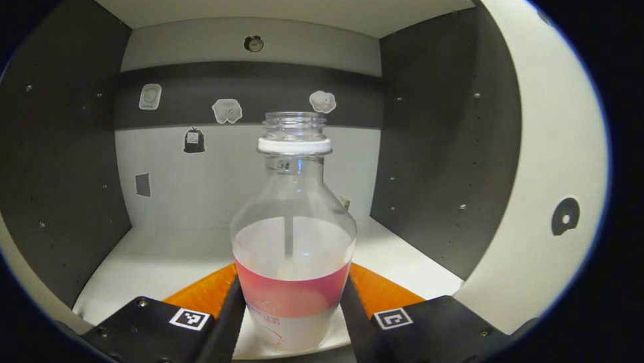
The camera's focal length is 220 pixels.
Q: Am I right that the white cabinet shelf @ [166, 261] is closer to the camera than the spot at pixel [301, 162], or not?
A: no
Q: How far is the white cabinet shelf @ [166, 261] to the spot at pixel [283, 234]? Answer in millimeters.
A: Roughly 278 mm in a straight line.
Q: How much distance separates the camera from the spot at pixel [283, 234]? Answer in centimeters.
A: Approximately 8.7 cm.
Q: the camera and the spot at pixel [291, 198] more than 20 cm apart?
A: no
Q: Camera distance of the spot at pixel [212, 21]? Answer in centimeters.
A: It's about 22.9 cm away.
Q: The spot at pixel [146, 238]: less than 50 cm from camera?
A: yes
